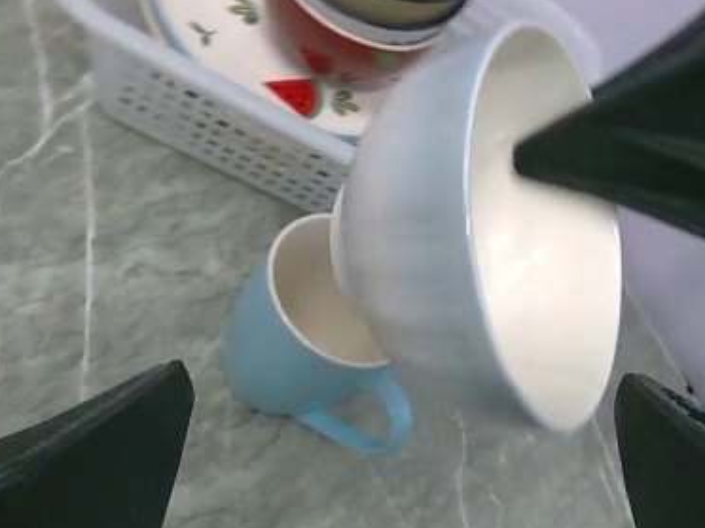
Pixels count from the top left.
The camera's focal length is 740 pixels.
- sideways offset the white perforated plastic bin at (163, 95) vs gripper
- Left by 0.142 metres.
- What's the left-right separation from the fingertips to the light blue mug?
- Left by 0.054 metres.
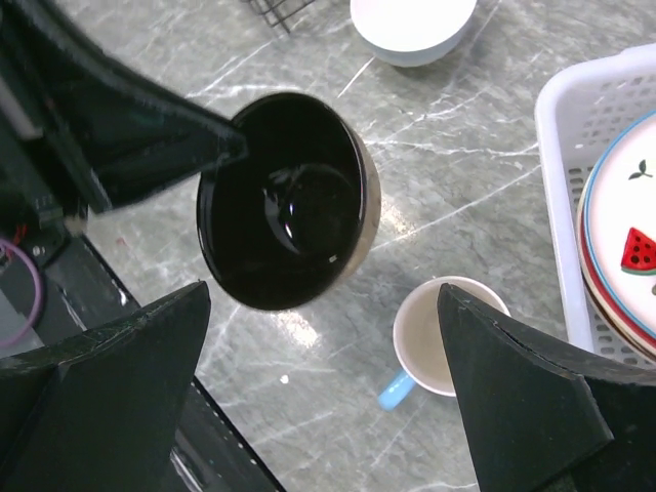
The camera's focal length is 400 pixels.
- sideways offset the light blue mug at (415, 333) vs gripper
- Right by 0.064 metres.
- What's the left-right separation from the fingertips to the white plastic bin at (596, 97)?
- Right by 0.201 metres.
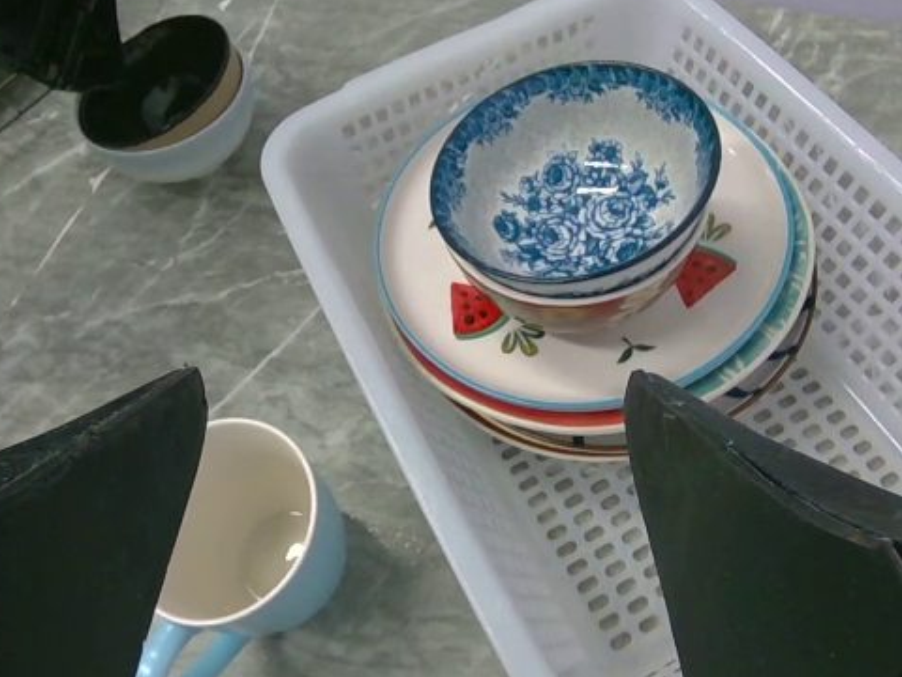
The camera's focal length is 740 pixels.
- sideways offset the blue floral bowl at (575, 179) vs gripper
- Right by 0.070 metres.
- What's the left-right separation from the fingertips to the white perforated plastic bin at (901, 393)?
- Right by 0.235 metres.
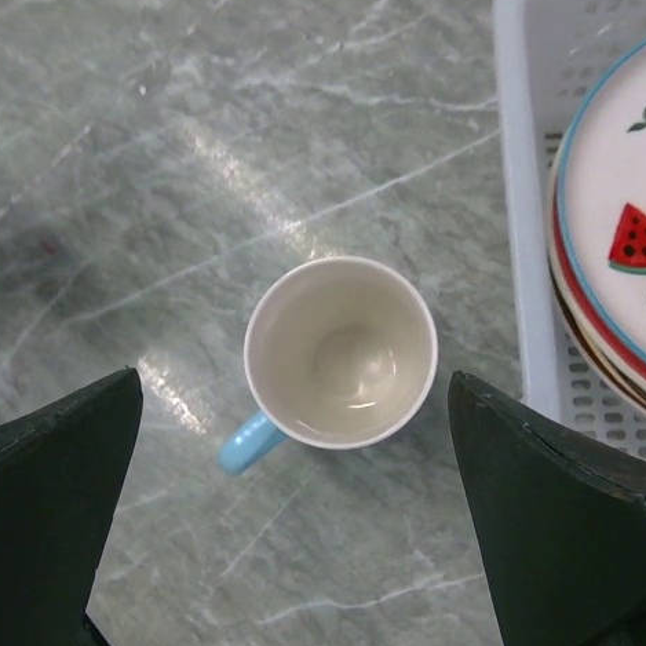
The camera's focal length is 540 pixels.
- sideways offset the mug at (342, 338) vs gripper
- Right by 0.023 metres.
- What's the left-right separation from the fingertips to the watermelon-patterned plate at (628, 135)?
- Right by 0.161 metres.
